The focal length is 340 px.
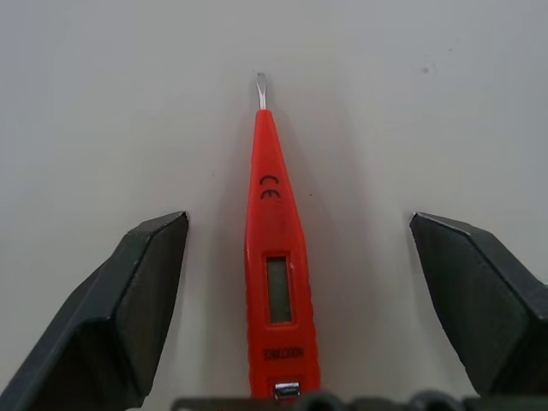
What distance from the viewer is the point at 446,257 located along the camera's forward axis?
0.082 meters

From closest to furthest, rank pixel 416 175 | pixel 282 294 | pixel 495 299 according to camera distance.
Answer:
pixel 495 299
pixel 282 294
pixel 416 175

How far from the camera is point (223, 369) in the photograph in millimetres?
89

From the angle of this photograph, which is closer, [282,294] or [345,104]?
[282,294]

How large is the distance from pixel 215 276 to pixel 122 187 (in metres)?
0.040

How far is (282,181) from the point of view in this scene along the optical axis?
0.311ft

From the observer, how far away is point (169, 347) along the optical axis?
9.2 cm

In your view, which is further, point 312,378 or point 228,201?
point 228,201

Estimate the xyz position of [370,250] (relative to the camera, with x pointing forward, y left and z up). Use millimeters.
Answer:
(99, -29, -13)

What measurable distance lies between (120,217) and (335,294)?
0.066m

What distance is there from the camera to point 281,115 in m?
0.111

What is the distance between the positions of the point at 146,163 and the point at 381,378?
0.092 metres

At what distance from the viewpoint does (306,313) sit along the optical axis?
0.084 m

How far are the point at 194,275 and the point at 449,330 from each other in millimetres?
68

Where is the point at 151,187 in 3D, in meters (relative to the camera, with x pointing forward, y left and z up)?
(0.103, 0.037, 0.006)

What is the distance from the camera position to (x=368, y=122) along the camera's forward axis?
0.112m

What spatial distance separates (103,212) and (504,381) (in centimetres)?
10.7

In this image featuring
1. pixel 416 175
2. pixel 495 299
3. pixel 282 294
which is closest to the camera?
pixel 495 299

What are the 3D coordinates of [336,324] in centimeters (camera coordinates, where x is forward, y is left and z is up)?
(9.2, -1.7, -3.2)

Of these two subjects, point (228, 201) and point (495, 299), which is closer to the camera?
point (495, 299)

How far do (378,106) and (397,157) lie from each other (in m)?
0.019

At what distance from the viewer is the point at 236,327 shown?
9.2 cm

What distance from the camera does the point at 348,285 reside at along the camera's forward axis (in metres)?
0.096
